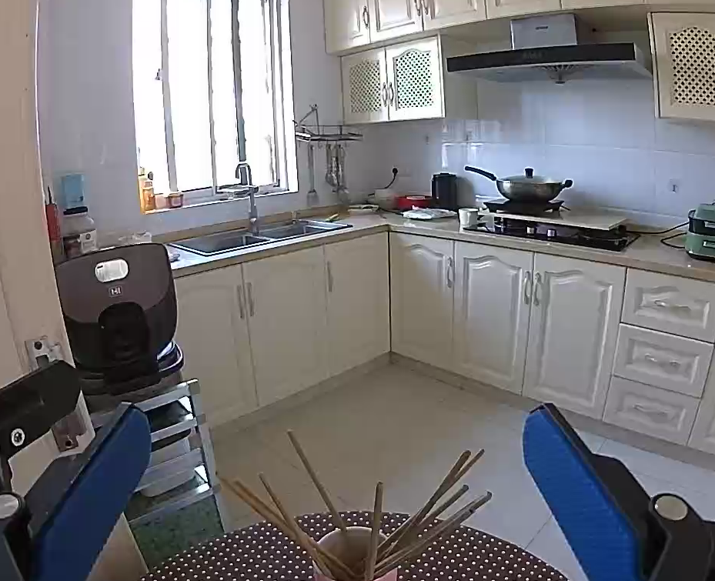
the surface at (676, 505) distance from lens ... 7.1 centimeters
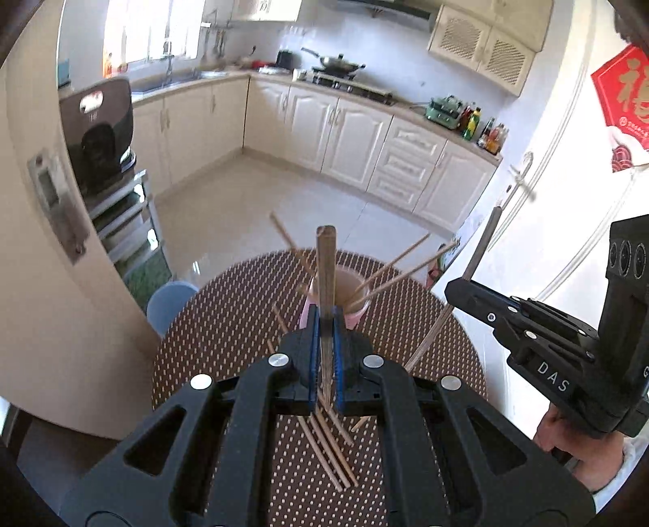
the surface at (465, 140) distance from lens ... 137.8 centimeters
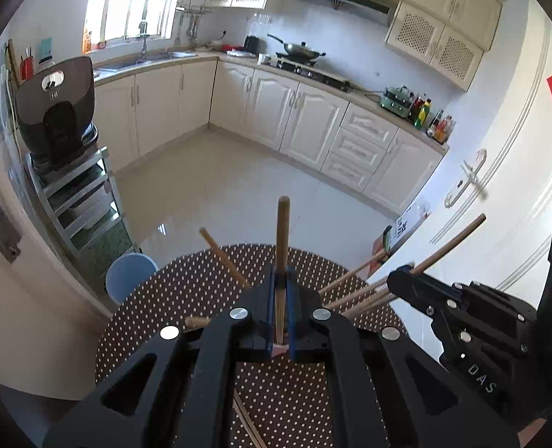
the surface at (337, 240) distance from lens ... 141.5 centimeters
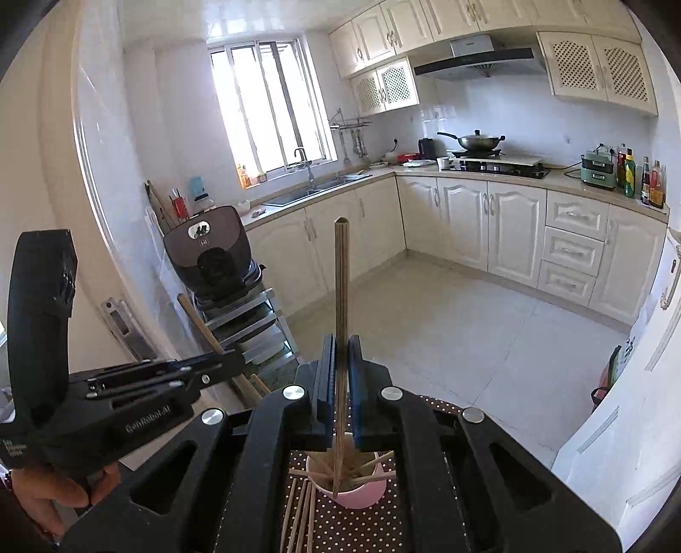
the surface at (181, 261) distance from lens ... 69.7 centimeters
